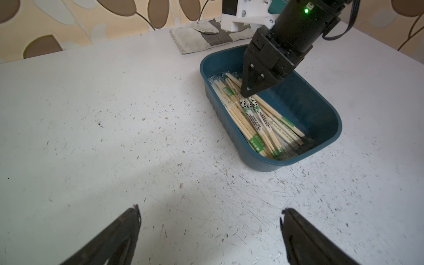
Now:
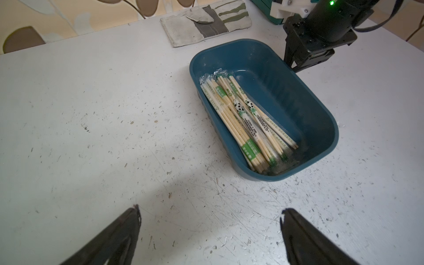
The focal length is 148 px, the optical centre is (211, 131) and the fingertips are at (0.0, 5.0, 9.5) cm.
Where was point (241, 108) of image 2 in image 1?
[246, 106]
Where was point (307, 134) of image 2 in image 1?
[310, 129]
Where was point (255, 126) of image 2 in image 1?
[259, 121]
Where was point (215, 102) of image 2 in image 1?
[223, 100]
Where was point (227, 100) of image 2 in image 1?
[234, 98]
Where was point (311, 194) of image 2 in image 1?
[318, 186]
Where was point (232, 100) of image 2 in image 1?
[238, 98]
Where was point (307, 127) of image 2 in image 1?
[310, 123]
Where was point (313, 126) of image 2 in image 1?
[317, 120]
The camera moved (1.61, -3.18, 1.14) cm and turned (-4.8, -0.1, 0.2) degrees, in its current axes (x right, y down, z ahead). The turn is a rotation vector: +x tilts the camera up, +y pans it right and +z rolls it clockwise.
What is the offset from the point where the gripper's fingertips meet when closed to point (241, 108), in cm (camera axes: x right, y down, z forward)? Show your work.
Same point in image 1: (246, 106)
Lens distortion: small
Without the rotation = (246, 106) rotated by (4.8, 0.1, -0.2) degrees = (247, 93)
Disparity in y = 93 − 108 = -15 px
Pixels from centre = 93 − 131 = -38 px
Depth = (focal length × move down − pixels from centre × move ahead) ÷ disparity = (148 × (-3.18) − (-38) × 1.14) ÷ (-15) = (-470.64 − (-43.32)) ÷ (-15) = -427.32 ÷ (-15) = 28.5 cm
Right of the camera ≈ 5.7 cm
Down from the camera ≈ -4.1 cm
From the fingertips = (right, down, depth) − fingertips = (5.7, -4.1, 28.5) − (0.0, 5.0, 9.5) = (5.7, -9.1, 19.0) cm
Between the fingers? no
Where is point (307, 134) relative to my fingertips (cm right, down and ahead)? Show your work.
Same point in image 1: (310, 129)
Lens distortion: small
Without the rotation = (310, 129) rotated by (4.8, 0.1, -0.2) degrees = (311, 116)
Disparity in y = 116 − 134 = -18 px
Pixels from centre = 116 − 131 = -15 px
Depth = (focal length × move down − pixels from centre × move ahead) ÷ disparity = (148 × (-3.18) − (-15) × 1.14) ÷ (-18) = (-470.64 − (-17.1)) ÷ (-18) = -453.54 ÷ (-18) = 25.2 cm
Right of the camera = (x − centre x) × depth ÷ focal length = (307 − 211) × 25.2 ÷ 148 = 16.3 cm
Down from the camera = (y − centre y) × depth ÷ focal length = (134 − 131) × 25.2 ÷ 148 = 0.5 cm
From the fingertips = (right, down, depth) − fingertips = (16.3, 0.5, 25.2) − (0.0, 5.0, 9.5) = (16.3, -4.5, 15.7) cm
Between the fingers? no
